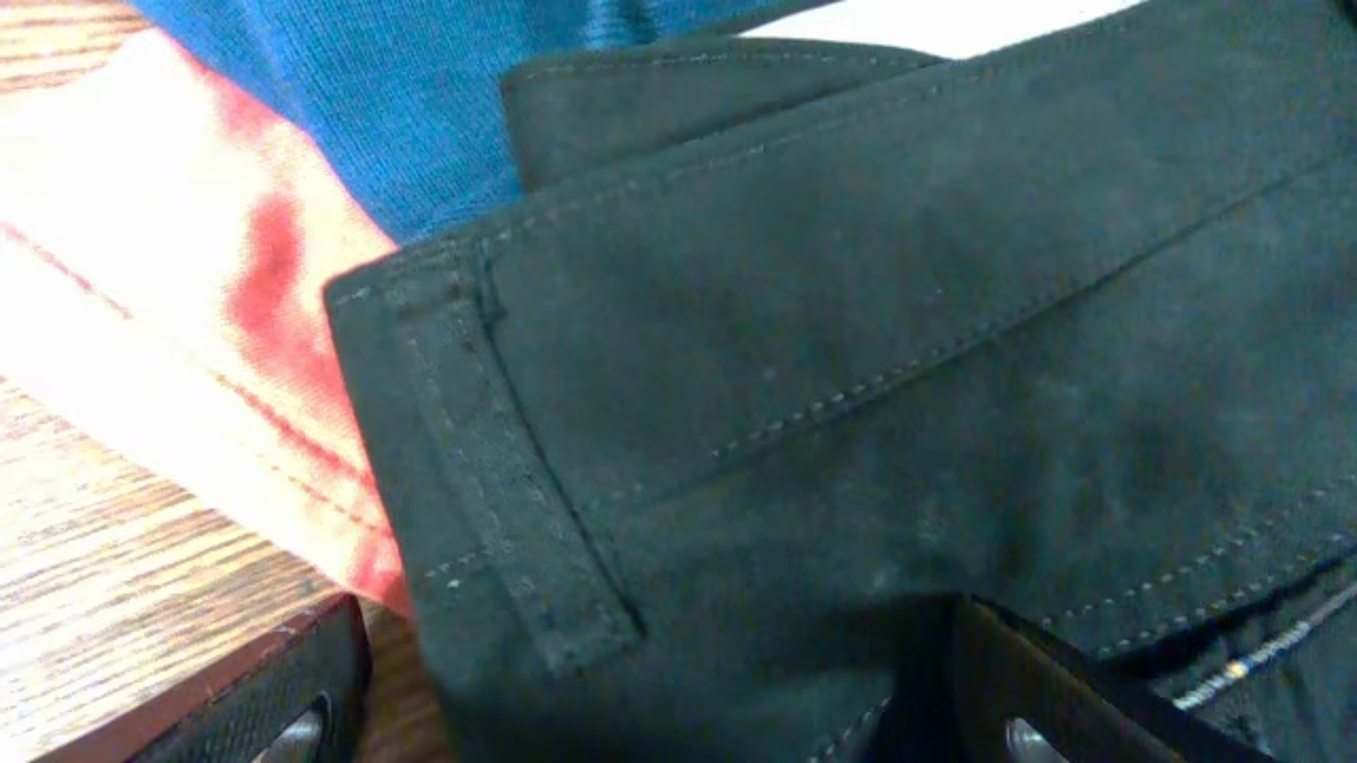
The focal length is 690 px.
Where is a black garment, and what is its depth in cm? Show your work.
Position in the image: (902, 348)
Opposite edges: (830, 74), (900, 637)
Span in the image = sqrt((900 - 830)**2 + (637 - 74)**2) = 567 px
Physical span ~ 8.9 cm
Depth = focal length * physical span / span in the image = 690 * 8.9 / 567 = 10.8 cm
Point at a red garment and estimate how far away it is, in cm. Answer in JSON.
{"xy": [181, 215], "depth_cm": 11.1}
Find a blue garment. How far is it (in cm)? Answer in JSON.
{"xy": [378, 71], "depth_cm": 10.7}
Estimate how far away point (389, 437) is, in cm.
9.3
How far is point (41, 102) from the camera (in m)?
0.111
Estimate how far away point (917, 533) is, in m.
0.103
